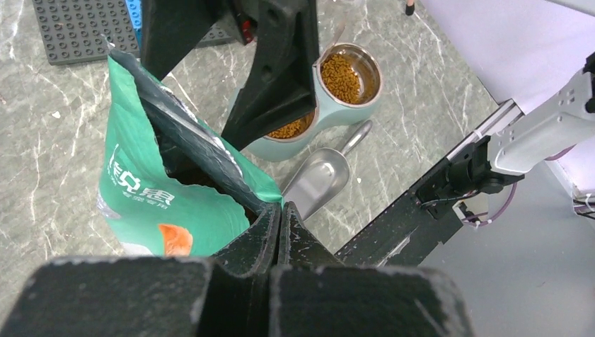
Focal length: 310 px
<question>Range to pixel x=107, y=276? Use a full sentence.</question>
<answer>The distance between the camera and pixel x=107, y=276 comes out to 3.3 cm.</answer>
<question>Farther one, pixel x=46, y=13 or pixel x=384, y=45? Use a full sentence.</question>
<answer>When pixel x=46, y=13 and pixel x=384, y=45 are compared by camera distance, the farther is pixel x=384, y=45.</answer>
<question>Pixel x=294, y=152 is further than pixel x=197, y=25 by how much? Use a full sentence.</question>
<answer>With pixel x=197, y=25 set to zero depth, pixel x=294, y=152 sits at 29.0 cm.</answer>
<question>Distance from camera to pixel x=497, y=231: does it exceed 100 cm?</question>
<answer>no</answer>
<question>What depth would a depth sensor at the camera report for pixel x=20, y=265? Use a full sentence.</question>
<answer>The depth of pixel x=20, y=265 is 40.1 cm.</answer>
